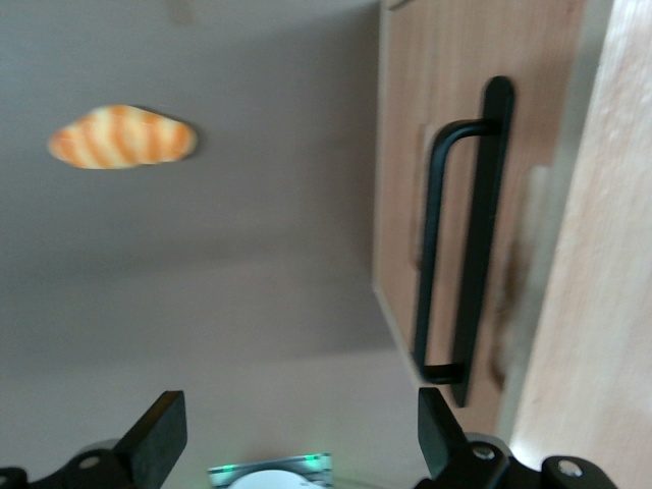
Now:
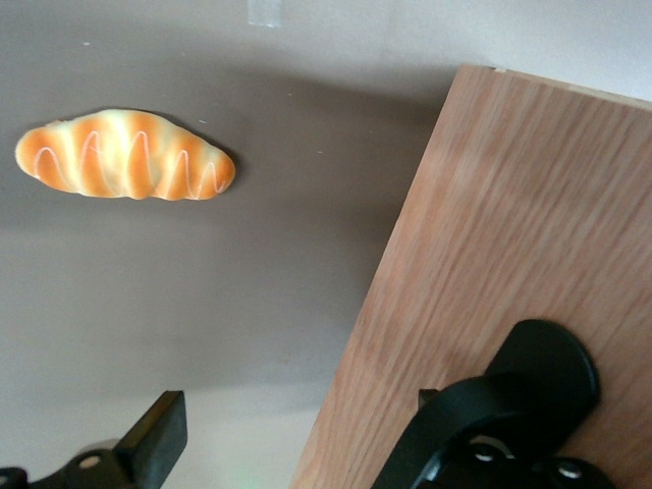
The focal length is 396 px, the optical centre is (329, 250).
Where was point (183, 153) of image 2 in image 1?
[147, 126]
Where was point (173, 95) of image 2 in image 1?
[140, 91]
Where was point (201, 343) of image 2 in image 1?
[216, 289]
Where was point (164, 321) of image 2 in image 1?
[182, 270]
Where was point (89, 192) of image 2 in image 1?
[96, 165]
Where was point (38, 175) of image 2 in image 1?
[63, 159]
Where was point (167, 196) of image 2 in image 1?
[149, 161]
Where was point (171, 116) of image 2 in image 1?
[143, 107]
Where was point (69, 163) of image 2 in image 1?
[80, 147]
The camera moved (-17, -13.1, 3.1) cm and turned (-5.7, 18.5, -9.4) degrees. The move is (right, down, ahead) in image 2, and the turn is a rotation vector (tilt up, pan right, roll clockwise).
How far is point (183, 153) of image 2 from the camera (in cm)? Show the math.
In image 1: (147, 126)
Lens distortion: small
With the camera's turn undone = (147, 126) rotated by (5.7, -18.5, 9.4) degrees = (-20, -5)
Disparity in x = -20 − 183 = -203 px
Pixels from centre = -20 − 329 = -349 px
Depth = (focal length × move right − pixels from centre × move ahead) / disparity = (396 × (-17) − (-349) × 3.1) / (-203) = (-6732 − (-1081.9)) / (-203) = -5650.1 / (-203) = 27.8 cm
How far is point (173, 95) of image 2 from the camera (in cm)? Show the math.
In image 1: (140, 91)
Lens distortion: small
With the camera's turn undone = (140, 91) rotated by (5.7, -18.5, 9.4) degrees = (-26, -55)
Disparity in x = -26 − 173 = -199 px
Pixels from centre = -26 − 329 = -355 px
Depth = (focal length × move right − pixels from centre × move ahead) / disparity = (396 × (-17) − (-355) × 3.1) / (-199) = (-6732 − (-1100.5)) / (-199) = -5631.5 / (-199) = 28.3 cm
